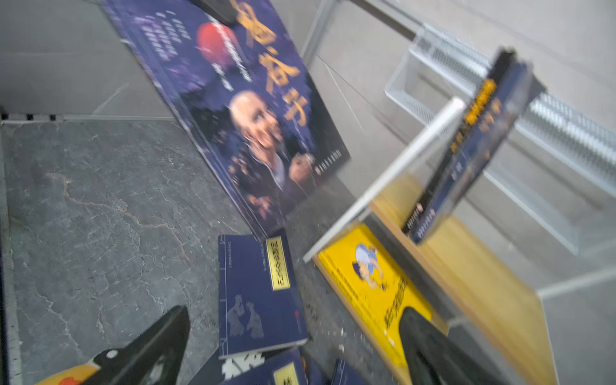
After mirroring the image left-to-right, would the navy book located at (261, 322) sit to the left or right of the yellow book located at (373, 284)?
right
Put a dot at the midpoint of the navy book located at (261, 322) and the yellow book located at (373, 284): is the yellow book located at (373, 284) to the dot's right or left?
right
